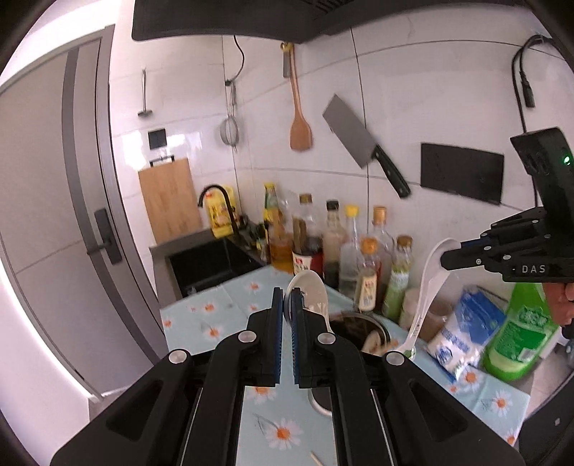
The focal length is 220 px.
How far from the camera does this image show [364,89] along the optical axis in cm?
38.9

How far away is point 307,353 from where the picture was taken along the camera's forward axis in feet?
0.25

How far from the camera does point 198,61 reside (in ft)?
2.54

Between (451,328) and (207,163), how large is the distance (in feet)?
3.72

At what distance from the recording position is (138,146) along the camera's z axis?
0.77m

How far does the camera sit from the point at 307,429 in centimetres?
26.2

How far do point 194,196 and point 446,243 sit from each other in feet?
3.44

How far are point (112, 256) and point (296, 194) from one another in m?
0.93

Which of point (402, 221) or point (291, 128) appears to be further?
point (291, 128)

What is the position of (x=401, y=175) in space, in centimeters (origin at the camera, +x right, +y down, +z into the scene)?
(23.2, -13.2, 40.2)

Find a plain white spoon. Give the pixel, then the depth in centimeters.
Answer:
[427, 287], 17.8 centimeters

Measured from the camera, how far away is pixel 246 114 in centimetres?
82.8

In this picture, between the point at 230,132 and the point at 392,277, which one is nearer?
the point at 392,277

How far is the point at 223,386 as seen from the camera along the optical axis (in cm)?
5.4

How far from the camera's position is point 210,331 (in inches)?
19.61

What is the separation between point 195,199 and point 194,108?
0.46 m

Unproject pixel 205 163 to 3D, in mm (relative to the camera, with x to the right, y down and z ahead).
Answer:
(-411, -374, 996)

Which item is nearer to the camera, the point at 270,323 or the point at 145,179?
the point at 270,323
